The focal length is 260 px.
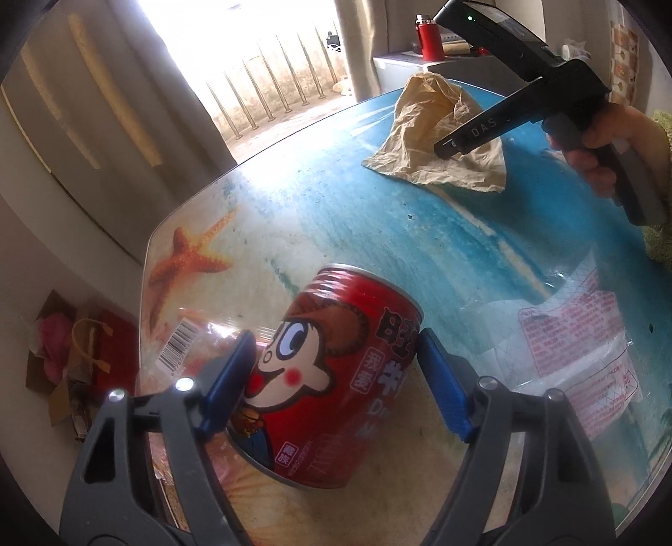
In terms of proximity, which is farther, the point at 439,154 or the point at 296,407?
the point at 439,154

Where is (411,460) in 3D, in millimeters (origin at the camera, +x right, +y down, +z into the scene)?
(39, 101, 103)

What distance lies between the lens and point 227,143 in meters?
1.719

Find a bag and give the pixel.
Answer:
[54, 340]

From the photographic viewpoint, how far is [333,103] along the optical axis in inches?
61.55

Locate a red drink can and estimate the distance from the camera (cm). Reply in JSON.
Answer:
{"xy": [332, 374], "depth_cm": 8.3}

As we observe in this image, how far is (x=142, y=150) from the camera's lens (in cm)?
66.3

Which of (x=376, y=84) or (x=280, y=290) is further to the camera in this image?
(x=376, y=84)

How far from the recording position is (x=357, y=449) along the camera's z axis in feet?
0.258

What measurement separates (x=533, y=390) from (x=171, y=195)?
1.082 m

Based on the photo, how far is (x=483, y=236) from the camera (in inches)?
6.43

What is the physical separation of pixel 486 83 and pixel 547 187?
936 millimetres

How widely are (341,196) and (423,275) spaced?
0.108 meters

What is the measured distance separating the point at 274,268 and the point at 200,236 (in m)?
0.127

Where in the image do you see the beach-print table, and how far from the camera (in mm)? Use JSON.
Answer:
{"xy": [319, 210], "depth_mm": 224}

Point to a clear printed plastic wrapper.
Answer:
[580,357]

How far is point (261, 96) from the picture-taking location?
5.087 ft

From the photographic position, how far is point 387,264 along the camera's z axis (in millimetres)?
174

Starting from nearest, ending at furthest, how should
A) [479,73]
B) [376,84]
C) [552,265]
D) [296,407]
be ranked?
[296,407] → [552,265] → [479,73] → [376,84]

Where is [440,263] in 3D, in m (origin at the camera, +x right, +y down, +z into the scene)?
(0.068, -0.002, 0.162)

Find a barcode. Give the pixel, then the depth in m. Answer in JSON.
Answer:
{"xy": [185, 349], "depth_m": 0.149}

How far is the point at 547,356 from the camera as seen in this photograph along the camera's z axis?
80mm
